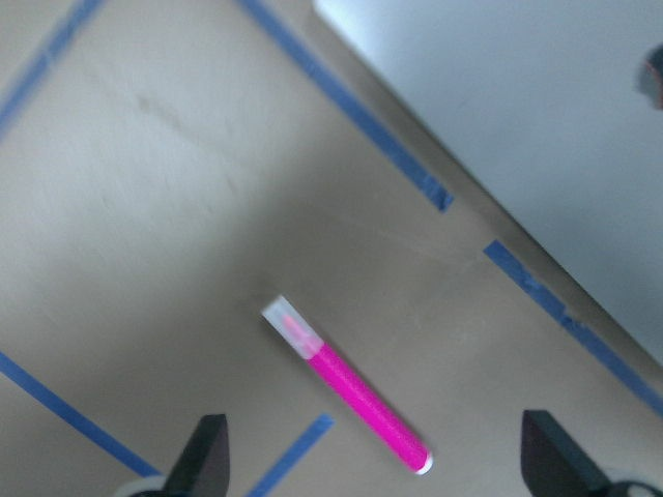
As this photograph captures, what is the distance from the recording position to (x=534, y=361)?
0.283 metres

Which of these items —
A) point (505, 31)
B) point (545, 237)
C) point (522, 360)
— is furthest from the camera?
point (522, 360)

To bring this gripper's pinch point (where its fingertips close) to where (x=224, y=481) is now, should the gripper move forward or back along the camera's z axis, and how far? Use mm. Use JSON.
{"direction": "back", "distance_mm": 20}

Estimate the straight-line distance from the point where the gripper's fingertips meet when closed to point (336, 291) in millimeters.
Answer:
120

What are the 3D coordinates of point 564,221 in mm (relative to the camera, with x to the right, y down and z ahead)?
(124, -16, 259)

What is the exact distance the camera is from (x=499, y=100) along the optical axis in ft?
0.810

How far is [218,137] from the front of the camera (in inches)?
10.21

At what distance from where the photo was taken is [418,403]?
11.33 inches

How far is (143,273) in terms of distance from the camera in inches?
10.76

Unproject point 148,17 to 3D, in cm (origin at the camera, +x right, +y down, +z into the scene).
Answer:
(-9.6, -12.1, 24.8)

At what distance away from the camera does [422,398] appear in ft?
0.942

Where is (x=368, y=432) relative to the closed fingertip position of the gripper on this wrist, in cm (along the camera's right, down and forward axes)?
(0.8, 5.3, 13.1)

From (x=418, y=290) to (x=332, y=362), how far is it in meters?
0.064

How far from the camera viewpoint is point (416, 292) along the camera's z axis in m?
0.275

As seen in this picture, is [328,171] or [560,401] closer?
[328,171]

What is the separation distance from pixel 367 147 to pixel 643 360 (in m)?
0.205

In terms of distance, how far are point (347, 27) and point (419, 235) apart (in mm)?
115

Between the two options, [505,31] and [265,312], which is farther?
[265,312]

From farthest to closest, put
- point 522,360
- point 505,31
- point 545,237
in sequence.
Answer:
point 522,360 > point 545,237 > point 505,31

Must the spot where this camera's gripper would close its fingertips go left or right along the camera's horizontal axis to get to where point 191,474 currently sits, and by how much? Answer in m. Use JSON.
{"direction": "left", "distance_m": 0.046}

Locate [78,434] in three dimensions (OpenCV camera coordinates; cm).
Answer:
(-15.6, 11.2, 29.2)

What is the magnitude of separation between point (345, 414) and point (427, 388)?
0.169 ft

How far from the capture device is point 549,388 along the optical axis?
0.938ft

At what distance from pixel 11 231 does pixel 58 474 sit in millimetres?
153

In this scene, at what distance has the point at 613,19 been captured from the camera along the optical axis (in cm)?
23.9

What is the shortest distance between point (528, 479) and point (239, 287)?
0.181 m

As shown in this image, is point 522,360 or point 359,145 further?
point 522,360
